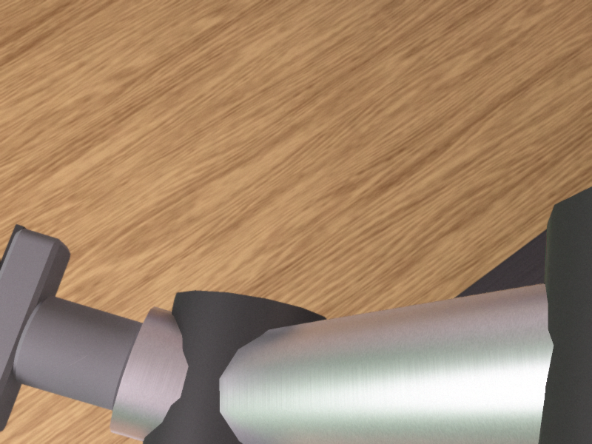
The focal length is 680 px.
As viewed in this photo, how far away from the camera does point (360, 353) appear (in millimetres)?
331

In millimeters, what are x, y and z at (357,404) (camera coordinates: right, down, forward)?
(29, 86, 324)

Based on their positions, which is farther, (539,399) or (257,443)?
(257,443)

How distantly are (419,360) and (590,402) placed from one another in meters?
0.08

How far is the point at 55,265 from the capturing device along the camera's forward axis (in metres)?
0.44

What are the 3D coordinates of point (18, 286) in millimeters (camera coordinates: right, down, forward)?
(-173, 40, 426)

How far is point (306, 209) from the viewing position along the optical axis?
166.6 cm

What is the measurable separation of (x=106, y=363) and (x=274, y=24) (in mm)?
1539

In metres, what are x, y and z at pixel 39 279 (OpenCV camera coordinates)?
(-0.161, 0.036, 0.429)

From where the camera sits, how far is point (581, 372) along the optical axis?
0.24 metres

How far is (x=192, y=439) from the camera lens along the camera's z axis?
392 millimetres

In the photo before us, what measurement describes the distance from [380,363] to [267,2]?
1668mm

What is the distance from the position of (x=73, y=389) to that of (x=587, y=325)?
305 mm

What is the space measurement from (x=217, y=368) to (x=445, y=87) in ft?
4.90

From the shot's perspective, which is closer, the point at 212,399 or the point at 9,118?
the point at 212,399

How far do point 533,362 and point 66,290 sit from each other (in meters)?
1.49

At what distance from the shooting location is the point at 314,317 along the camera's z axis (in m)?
0.43

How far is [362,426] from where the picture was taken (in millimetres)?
325

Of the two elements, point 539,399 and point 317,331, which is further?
point 317,331

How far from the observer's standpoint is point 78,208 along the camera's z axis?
5.476 ft

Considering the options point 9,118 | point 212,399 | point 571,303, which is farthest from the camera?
point 9,118

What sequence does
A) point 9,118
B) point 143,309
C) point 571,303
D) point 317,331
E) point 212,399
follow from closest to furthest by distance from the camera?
point 571,303
point 317,331
point 212,399
point 143,309
point 9,118

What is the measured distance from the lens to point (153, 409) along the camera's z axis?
407mm
